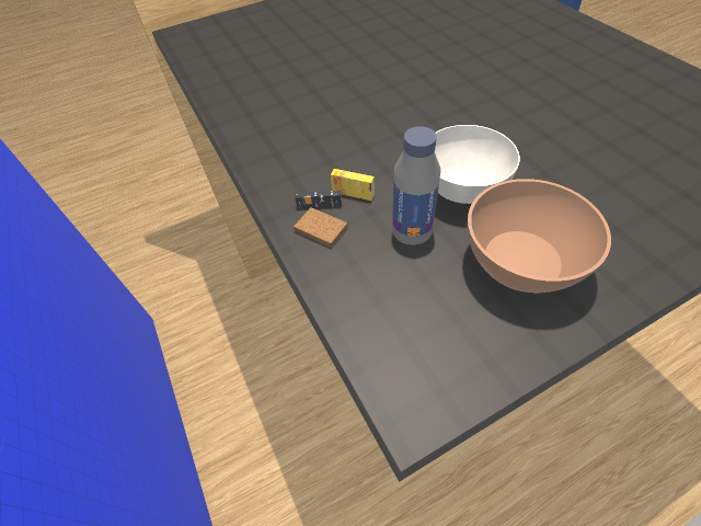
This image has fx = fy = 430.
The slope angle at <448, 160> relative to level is 49°.
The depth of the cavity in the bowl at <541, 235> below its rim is 0.05 meters.
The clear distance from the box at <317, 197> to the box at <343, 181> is 0.01 meters.
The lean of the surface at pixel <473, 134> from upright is 8°.
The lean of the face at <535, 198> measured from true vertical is 20°.
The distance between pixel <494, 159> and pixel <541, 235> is 0.12 meters.
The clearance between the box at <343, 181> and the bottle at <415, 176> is 0.04 meters.
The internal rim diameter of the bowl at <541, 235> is 0.13 meters.
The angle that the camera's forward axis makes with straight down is 37°.
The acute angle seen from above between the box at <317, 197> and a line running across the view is 1°.
